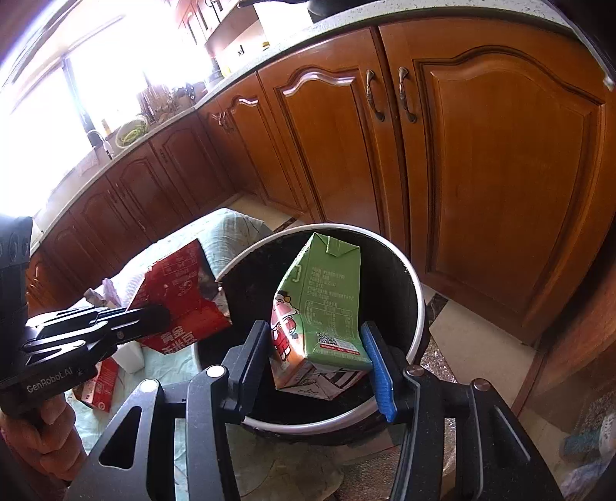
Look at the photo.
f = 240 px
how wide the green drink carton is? 1.7 inches
